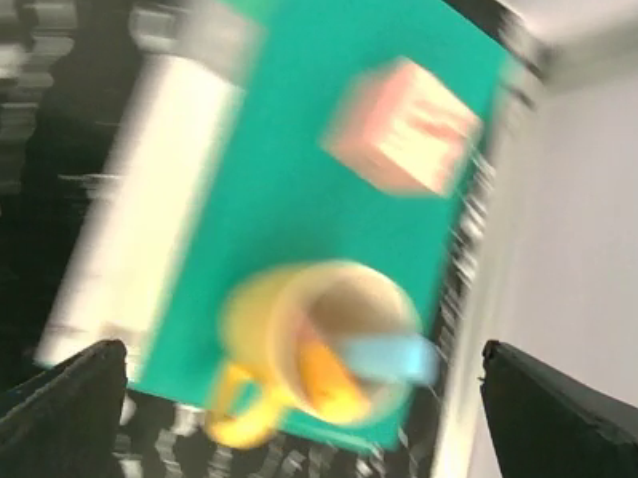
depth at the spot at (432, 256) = 18.7 inches
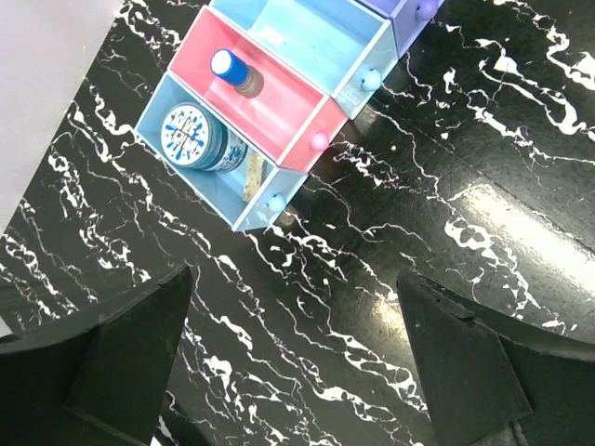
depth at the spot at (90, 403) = 3.1 inches
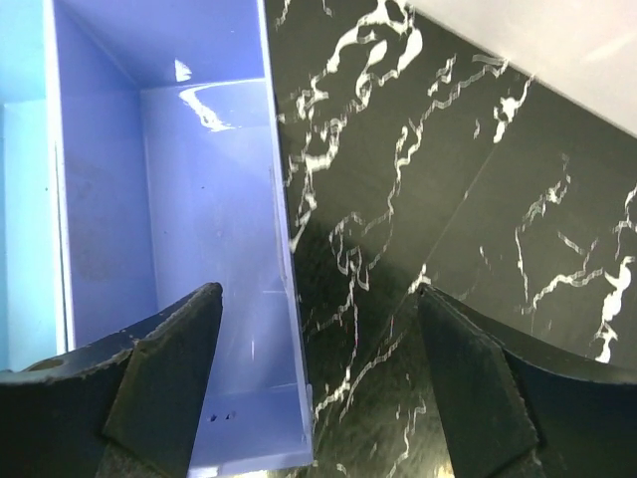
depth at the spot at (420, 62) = 8.5 inches
